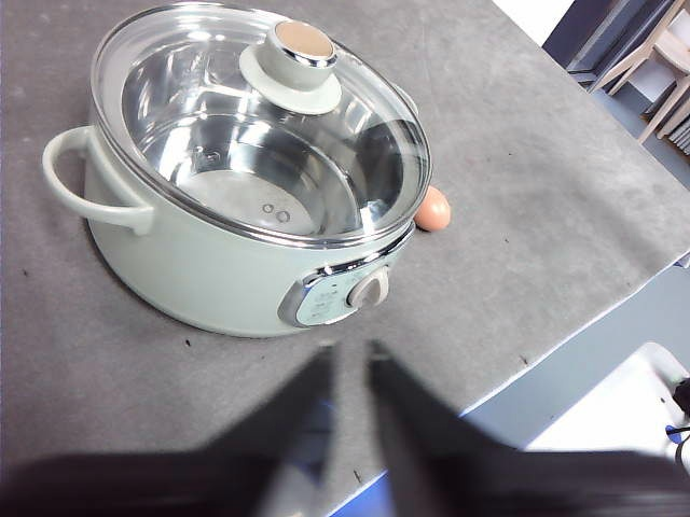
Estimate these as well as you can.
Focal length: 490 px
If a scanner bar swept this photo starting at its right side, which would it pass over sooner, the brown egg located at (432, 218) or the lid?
the brown egg
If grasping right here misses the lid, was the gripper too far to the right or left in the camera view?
right
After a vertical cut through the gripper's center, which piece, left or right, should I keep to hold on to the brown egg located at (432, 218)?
right
